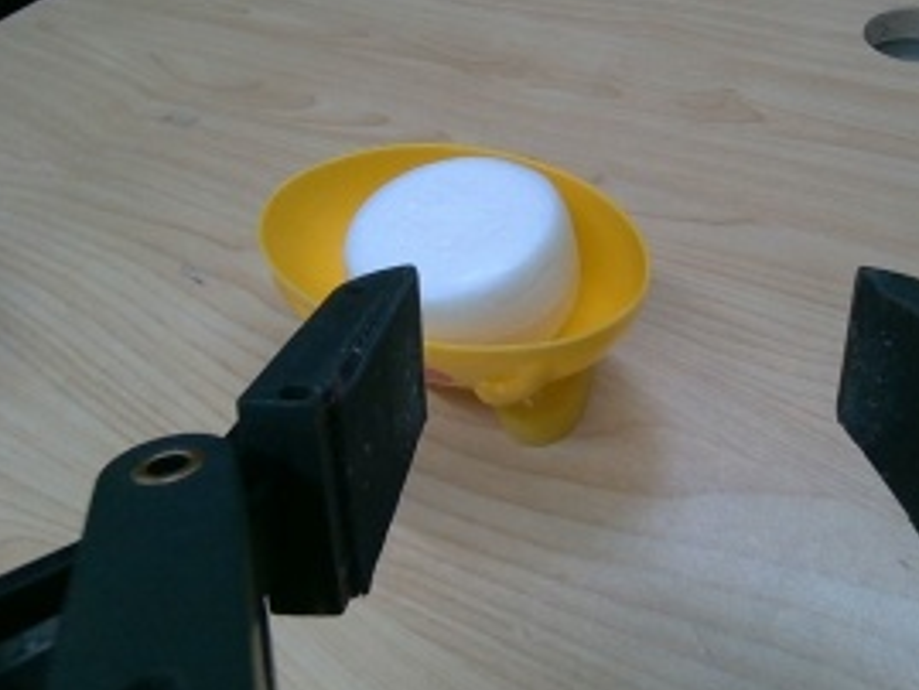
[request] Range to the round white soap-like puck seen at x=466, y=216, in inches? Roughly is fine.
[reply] 8 in.
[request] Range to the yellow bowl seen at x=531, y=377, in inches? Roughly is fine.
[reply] 8 in.
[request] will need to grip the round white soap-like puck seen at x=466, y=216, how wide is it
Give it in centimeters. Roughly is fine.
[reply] 6 cm.
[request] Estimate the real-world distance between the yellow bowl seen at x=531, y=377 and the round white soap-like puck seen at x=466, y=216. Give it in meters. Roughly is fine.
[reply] 0.05 m.
